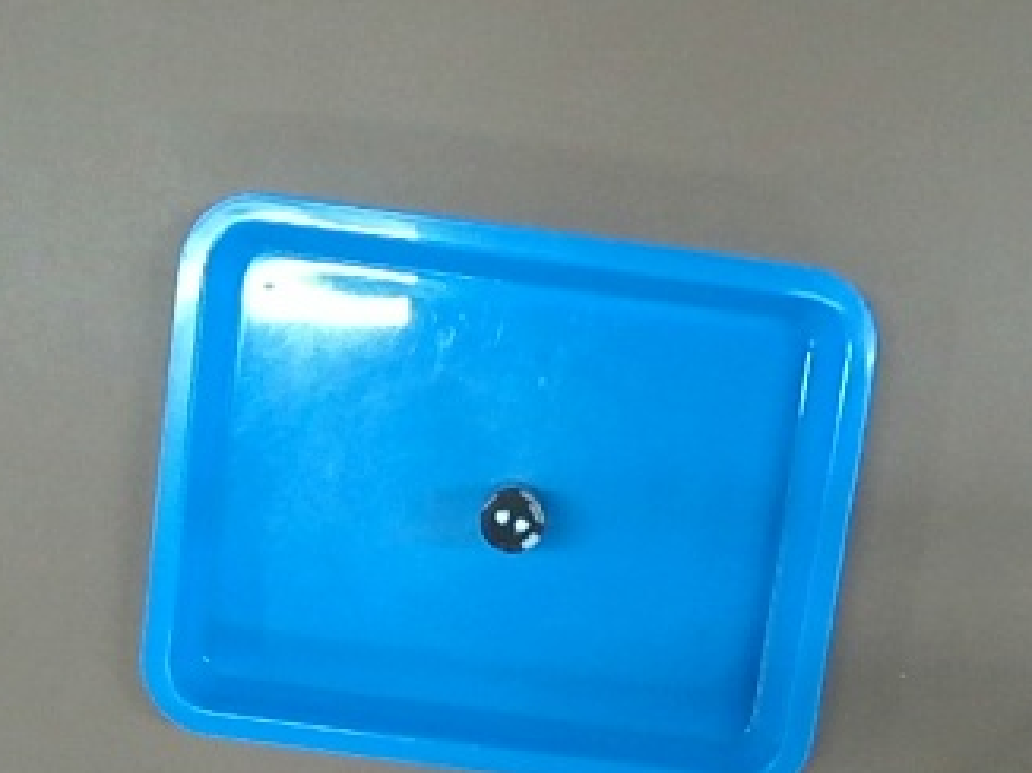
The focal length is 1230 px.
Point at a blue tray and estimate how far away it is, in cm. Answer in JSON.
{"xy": [378, 369], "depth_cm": 61.1}
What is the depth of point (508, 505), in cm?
57.3
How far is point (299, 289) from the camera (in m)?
0.606
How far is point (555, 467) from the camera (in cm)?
61.8
